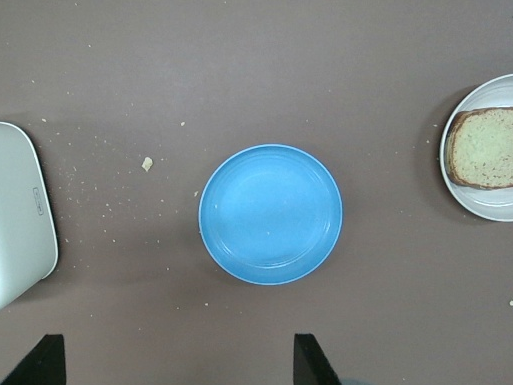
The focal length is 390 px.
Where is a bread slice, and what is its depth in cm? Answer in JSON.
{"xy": [483, 150], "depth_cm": 51.3}
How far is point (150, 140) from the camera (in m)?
0.54
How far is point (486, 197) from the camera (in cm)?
53.4
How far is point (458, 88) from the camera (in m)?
0.52
